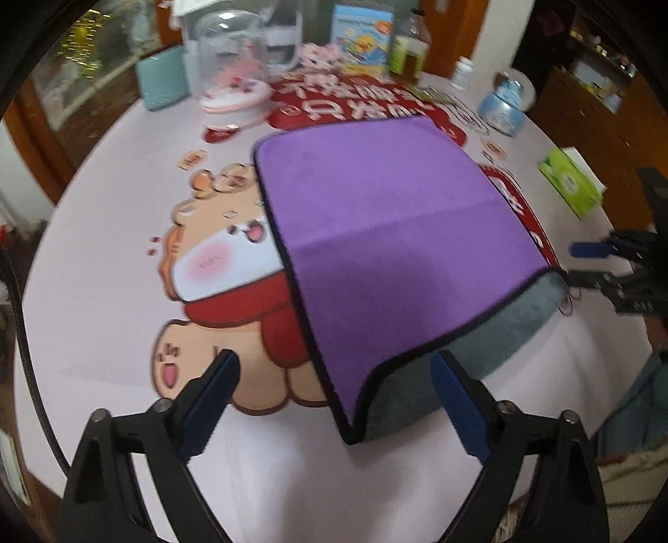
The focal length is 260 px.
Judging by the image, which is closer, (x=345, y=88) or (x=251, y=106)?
(x=251, y=106)

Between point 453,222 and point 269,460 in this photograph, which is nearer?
point 269,460

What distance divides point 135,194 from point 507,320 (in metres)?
0.41

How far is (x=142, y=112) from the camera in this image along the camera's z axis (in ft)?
1.10

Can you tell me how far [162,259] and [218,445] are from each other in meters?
0.16

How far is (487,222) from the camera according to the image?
0.802ft

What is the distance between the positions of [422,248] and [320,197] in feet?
0.35

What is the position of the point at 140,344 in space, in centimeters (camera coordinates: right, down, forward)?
(-15.4, 4.9, 16.0)

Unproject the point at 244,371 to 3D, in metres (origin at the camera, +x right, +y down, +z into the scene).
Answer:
(-0.061, 0.061, 0.163)

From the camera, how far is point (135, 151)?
10.62 inches

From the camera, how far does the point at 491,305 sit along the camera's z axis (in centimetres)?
19.7

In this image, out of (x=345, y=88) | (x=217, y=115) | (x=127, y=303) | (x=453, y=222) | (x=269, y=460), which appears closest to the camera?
(x=269, y=460)

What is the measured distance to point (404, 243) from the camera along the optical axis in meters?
0.22

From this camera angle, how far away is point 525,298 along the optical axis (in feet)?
0.63

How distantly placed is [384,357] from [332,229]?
114 mm

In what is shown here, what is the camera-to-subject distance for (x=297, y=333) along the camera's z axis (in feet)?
0.59

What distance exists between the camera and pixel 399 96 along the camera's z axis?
15.37 inches
